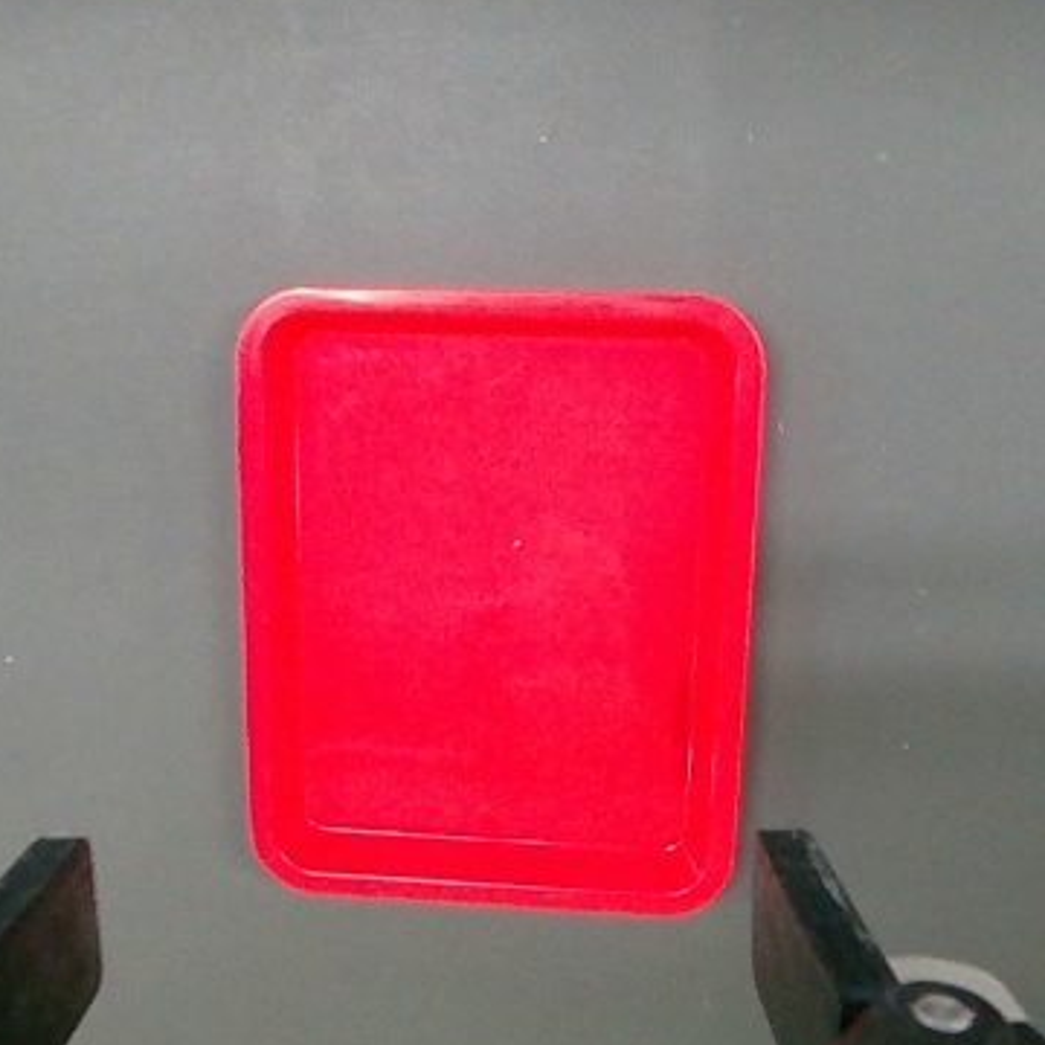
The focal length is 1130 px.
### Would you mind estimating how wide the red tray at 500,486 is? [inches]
about 10.5 in

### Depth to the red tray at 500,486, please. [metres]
about 0.598 m

